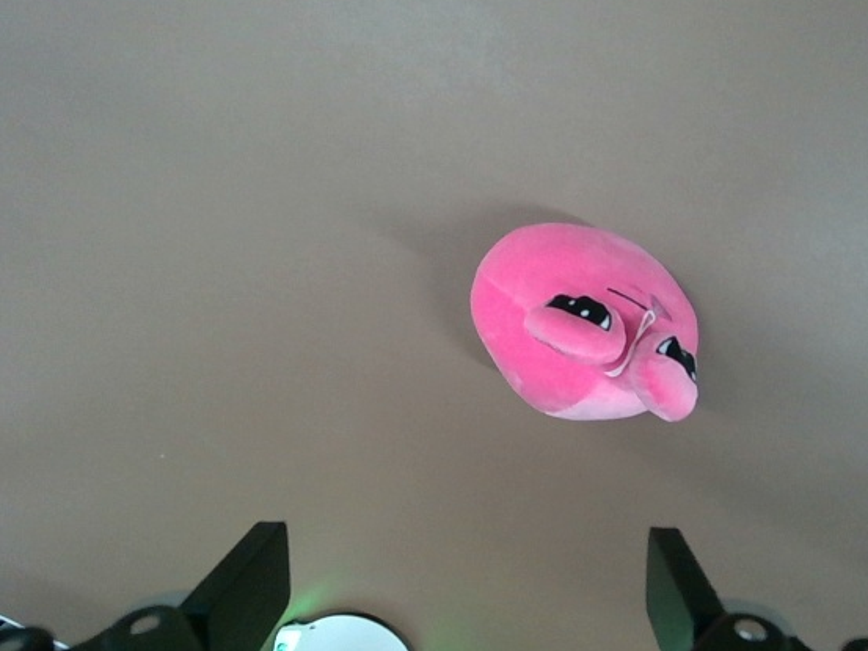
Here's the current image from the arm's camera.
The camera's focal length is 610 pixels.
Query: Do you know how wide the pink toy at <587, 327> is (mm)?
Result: around 173 mm
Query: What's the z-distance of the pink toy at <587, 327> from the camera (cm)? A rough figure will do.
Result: around 37 cm
